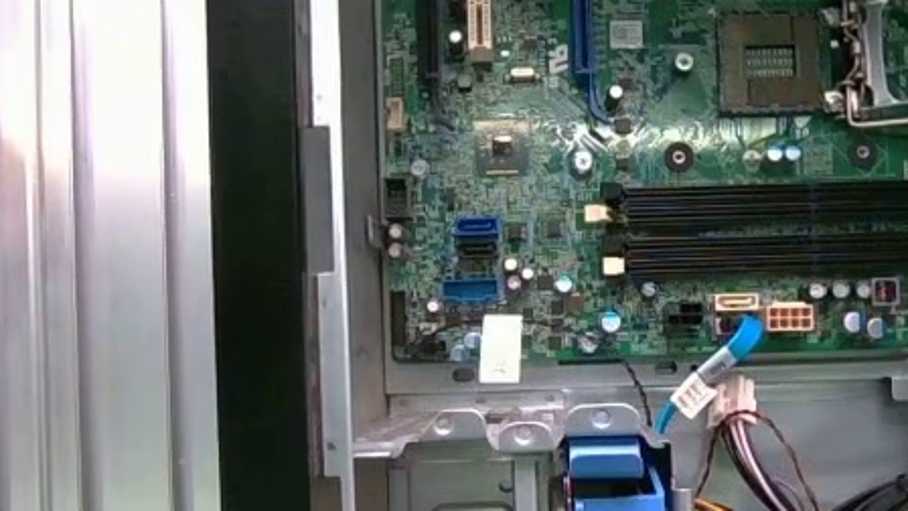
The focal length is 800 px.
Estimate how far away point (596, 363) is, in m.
0.327
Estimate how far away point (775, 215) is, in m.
0.317
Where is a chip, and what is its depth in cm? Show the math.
Pixel: (769, 51)
Edges: (768, 14), (771, 113)
Apparent size = √((771 - 768)² + (113 - 14)²) = 99 px
True size ≈ 4.1 cm
Distance from the camera = focal length · true size / apparent size = 800 · 4.1 / 99 = 33.1 cm
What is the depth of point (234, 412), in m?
0.167
